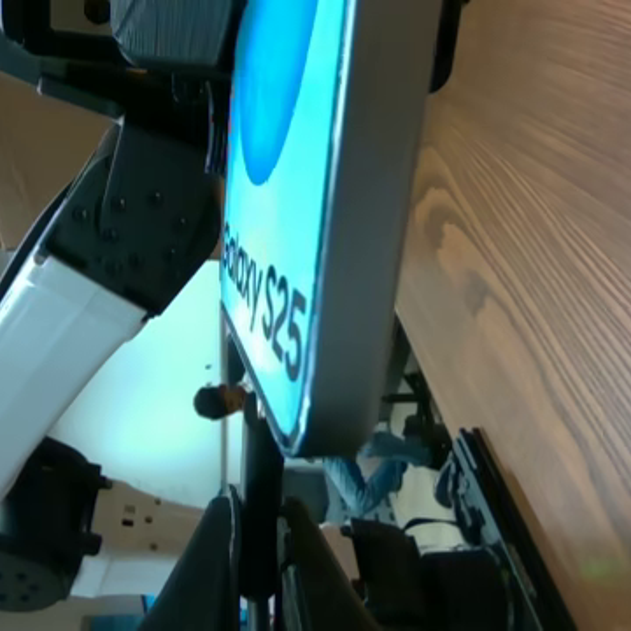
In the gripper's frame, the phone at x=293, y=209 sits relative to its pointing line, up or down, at 0.06 m up.
